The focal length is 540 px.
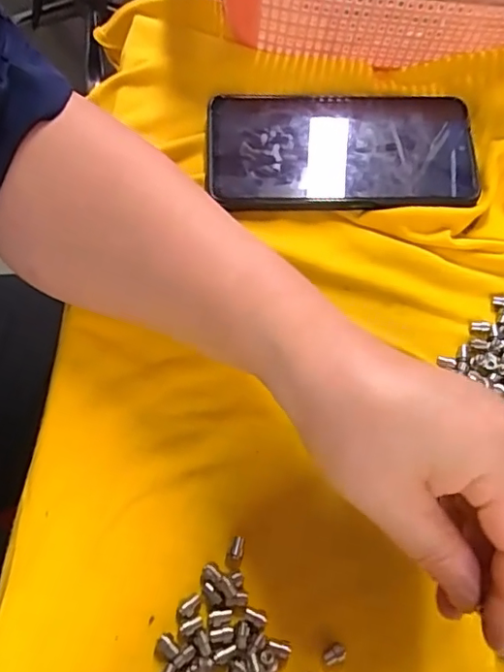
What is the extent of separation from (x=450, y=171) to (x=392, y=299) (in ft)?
0.299

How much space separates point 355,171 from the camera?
32.5 cm

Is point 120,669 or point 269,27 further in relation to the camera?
point 269,27

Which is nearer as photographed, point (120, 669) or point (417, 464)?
point (417, 464)

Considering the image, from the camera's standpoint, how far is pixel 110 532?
245 mm

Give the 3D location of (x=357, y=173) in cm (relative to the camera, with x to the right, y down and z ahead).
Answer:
(6.5, -9.7, 32.4)

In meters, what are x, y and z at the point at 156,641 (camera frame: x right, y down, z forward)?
(-0.040, 0.131, 0.229)

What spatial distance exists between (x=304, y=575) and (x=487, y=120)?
0.288 m

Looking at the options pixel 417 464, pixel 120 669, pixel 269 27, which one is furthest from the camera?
pixel 269 27

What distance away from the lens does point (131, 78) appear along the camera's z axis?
356mm

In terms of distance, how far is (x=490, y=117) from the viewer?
0.334 metres

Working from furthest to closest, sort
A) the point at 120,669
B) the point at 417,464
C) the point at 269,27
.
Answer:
the point at 269,27
the point at 120,669
the point at 417,464

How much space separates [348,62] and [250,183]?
0.114m

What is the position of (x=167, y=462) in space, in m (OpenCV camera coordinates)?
(-0.039, 0.061, 0.260)

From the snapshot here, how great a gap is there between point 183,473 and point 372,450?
0.353 ft

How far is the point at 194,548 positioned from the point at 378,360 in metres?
0.123

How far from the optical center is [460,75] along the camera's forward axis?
0.347 meters

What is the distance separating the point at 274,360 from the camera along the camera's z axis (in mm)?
201

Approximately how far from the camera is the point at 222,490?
0.837 feet

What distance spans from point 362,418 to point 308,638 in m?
0.115

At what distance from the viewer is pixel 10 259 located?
0.916 feet

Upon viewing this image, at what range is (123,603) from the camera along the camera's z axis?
0.235m
